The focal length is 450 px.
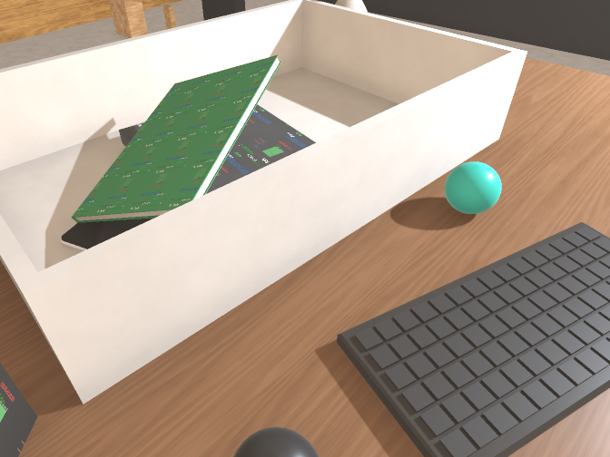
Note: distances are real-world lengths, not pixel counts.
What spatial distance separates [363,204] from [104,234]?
0.270 metres

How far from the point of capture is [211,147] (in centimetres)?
44.4

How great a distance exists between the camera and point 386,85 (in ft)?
2.415

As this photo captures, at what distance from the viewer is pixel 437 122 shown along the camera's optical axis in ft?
1.647

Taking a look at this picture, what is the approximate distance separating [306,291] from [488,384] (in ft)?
0.542

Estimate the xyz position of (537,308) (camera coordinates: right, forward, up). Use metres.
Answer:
(0.192, 0.390, -0.067)

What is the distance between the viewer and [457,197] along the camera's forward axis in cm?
49.0

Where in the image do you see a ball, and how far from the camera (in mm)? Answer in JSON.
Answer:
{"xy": [473, 188], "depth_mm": 479}

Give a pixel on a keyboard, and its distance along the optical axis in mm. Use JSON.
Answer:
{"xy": [516, 343], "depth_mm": 362}

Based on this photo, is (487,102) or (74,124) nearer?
(487,102)

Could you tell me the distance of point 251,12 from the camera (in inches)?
28.45

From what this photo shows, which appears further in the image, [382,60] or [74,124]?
[382,60]

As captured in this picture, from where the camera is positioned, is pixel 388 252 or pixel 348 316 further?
pixel 388 252

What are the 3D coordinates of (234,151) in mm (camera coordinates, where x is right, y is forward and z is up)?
(-89, 568, 97)

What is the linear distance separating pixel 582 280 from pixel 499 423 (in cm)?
17.7

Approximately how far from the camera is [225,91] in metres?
0.522

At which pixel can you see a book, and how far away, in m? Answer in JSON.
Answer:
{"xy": [179, 145], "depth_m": 0.476}

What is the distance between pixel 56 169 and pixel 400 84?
51.3cm

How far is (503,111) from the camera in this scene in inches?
24.21

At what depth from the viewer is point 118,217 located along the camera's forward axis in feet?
1.447
